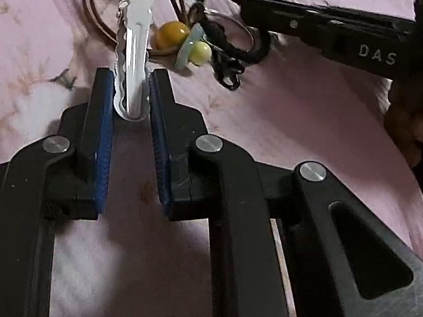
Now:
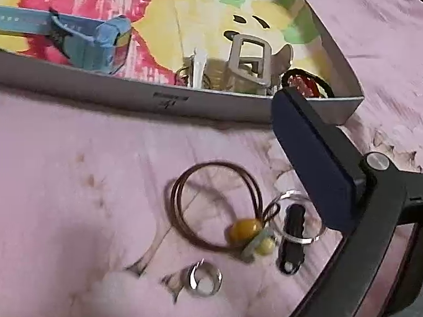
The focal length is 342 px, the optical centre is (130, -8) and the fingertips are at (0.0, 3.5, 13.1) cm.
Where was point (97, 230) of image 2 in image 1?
[9, 37]
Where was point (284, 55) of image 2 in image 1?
out of view
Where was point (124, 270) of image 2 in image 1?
[51, 82]
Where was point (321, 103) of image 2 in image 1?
out of view
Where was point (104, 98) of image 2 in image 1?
out of view
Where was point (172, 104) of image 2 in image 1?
out of view
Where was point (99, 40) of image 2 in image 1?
out of view
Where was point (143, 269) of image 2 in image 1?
[73, 82]
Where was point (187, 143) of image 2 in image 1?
out of view
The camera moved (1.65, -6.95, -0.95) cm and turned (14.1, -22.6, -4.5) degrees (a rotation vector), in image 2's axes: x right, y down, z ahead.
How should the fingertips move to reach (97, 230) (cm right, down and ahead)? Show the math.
Same point in image 1: (9, 37)
Lens distortion: too large to triangulate
Estimated depth: about 13.7 cm
Right of the camera: about -1.6 cm
Down from the camera: about 11.6 cm
Offset = (right, down, depth) - fingertips = (-1.6, 11.6, 13.7) - (0.0, 3.5, 13.1) = (-1.6, 8.1, 0.6) cm
Would the fingertips close on that exact spot? no
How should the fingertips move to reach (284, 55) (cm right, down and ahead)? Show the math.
Same point in image 1: out of view, so can't triangulate
Estimated depth: about 25.1 cm
Right of the camera: about 12.4 cm
Down from the camera: about 5.0 cm
Offset = (right, down, depth) - fingertips = (12.4, 5.0, 25.1) - (0.0, 3.5, 13.1) = (12.4, 1.5, 12.0) cm
Would the fingertips close on that exact spot? no
